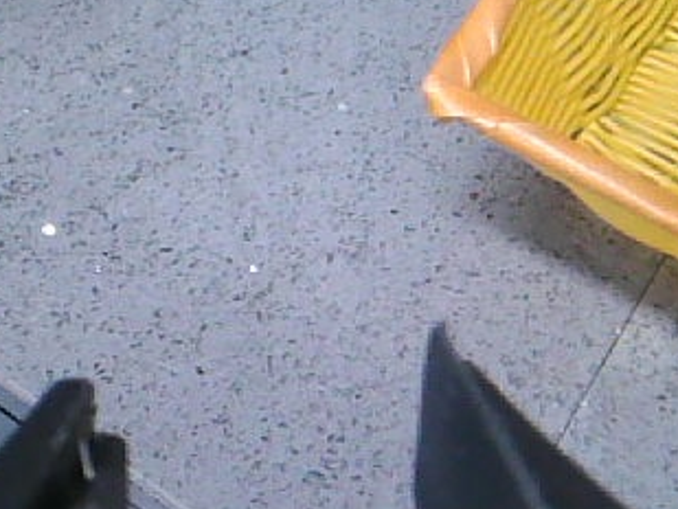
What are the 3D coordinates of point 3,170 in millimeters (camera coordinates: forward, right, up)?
(379, -121, 30)

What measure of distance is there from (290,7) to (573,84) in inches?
4.63

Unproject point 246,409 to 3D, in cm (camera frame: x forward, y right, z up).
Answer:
(33.9, -2.9, -4.8)

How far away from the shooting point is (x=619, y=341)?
0.350 metres

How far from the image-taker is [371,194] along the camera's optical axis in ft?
1.230

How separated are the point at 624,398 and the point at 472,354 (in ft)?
0.150

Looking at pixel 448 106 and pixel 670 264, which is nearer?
pixel 448 106

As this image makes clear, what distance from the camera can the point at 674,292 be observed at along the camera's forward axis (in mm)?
358

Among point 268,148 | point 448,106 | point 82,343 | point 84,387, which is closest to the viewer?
point 84,387

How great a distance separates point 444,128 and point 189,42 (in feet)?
0.337

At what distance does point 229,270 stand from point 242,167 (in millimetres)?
41

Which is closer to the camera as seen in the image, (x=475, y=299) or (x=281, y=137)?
(x=475, y=299)

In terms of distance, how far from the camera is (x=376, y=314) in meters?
0.354

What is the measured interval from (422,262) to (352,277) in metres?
0.024

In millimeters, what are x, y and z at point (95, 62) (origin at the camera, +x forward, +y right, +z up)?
(402, -93, 73)

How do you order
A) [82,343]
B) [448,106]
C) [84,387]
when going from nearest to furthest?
[84,387]
[448,106]
[82,343]

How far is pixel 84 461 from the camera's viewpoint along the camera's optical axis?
0.318 ft

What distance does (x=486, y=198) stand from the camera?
37.4cm

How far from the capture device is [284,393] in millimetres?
342

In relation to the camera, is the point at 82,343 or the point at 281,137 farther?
the point at 281,137

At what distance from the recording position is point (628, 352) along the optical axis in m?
0.348

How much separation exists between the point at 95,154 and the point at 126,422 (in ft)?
0.330

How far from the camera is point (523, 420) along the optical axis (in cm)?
10.2
